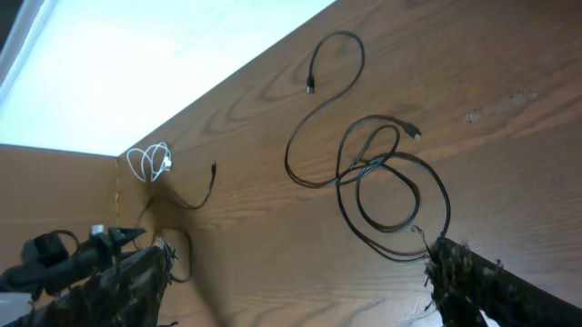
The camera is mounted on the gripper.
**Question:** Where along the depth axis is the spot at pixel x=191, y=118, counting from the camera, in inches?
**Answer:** Approximately 31.6 inches

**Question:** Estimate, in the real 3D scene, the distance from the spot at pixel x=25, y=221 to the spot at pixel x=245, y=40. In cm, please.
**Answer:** Approximately 79.8 centimetres

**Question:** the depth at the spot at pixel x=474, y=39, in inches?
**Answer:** Approximately 16.2 inches

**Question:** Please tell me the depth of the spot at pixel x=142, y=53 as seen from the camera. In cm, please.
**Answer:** Approximately 60.7 centimetres

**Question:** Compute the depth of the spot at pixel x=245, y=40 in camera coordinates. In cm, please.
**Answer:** Approximately 62.3 centimetres

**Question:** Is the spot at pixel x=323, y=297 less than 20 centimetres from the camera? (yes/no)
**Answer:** No

